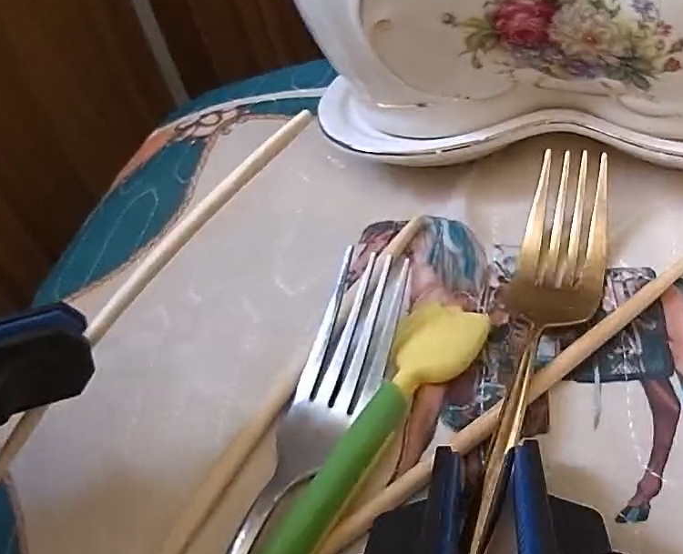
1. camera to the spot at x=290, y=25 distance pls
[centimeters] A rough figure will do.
About 51 cm from the camera.
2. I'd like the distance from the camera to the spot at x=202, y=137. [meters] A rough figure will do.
0.27 m or so.
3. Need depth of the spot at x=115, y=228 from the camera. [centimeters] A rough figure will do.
Around 25 cm.
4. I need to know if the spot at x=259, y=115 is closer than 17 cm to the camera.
No
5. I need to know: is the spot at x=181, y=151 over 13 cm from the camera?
Yes
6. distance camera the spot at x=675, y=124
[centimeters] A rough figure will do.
Roughly 15 cm.
